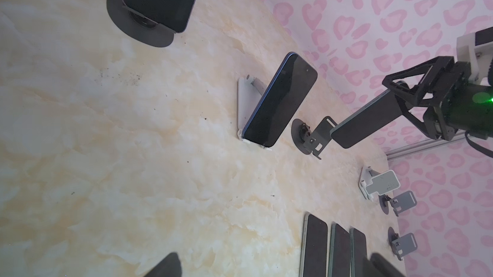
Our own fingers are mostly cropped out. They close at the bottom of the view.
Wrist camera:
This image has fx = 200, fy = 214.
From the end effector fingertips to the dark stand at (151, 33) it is 13.1 inches.
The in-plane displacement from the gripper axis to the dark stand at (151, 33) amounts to 6.6 inches to the left and 3.9 inches up.
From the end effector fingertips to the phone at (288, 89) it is 10.4 inches.
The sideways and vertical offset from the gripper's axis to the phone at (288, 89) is 1.2 inches to the right and 1.1 inches up.
